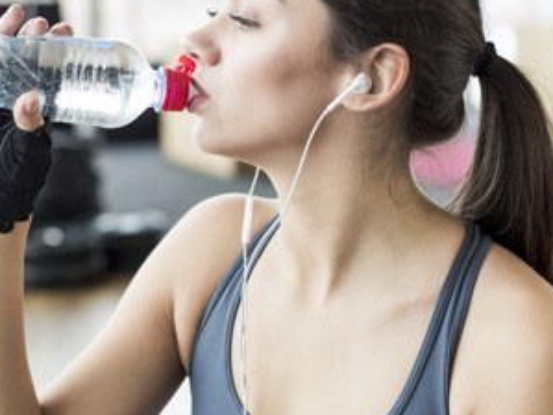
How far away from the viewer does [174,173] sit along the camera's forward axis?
20.9 ft

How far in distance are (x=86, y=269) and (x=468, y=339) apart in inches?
110

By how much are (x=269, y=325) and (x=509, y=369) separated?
27 cm

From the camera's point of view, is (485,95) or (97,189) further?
(97,189)

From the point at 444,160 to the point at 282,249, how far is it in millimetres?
281

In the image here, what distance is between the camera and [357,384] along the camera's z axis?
113 cm

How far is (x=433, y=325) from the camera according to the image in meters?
1.09

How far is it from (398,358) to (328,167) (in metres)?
0.19

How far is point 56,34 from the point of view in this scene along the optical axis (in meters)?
1.13

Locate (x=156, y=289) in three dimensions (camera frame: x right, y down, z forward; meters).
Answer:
(-0.12, 0.08, 1.26)

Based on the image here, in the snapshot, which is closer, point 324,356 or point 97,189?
point 324,356

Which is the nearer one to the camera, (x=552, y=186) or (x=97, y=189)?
(x=552, y=186)

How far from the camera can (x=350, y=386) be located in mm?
1133

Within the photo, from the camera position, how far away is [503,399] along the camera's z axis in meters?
1.03

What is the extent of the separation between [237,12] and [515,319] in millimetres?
361

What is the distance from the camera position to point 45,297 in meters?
3.61

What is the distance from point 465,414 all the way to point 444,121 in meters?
0.31

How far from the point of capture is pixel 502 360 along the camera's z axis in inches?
40.9

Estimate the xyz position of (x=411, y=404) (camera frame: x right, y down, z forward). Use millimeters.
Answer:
(112, 164, 1066)

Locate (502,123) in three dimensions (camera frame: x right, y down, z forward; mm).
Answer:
(215, -81, 1206)

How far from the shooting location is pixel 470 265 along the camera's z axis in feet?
3.71
